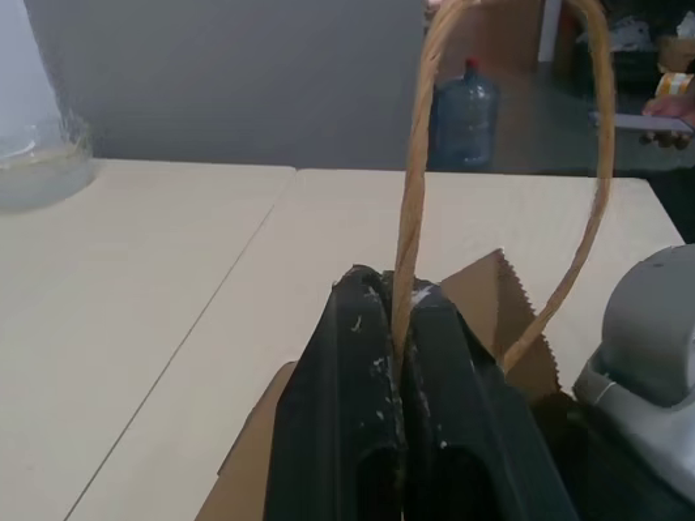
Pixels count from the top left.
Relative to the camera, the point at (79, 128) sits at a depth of 0.64 meters.
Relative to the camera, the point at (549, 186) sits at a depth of 0.53 meters.
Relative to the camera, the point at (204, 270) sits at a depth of 0.46 meters.
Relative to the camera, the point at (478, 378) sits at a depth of 0.07 meters.
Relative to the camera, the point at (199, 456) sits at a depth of 0.30 meters.
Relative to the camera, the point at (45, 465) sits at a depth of 0.30 meters.
